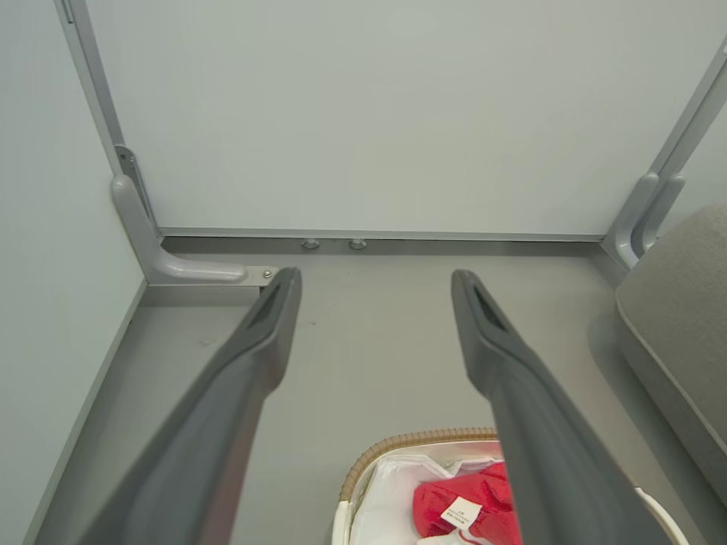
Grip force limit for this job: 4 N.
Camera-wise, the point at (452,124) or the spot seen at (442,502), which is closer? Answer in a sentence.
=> That would be the spot seen at (442,502).
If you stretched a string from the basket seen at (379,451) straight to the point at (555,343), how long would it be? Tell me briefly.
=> About 45.9 cm.
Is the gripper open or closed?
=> The gripper is open.
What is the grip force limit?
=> The grip force limit is 4 N.
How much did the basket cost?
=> Can't tell from the photo.
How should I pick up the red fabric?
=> Pinch a raised fold gently and lift it slowly so it doesn't snag on the rim.
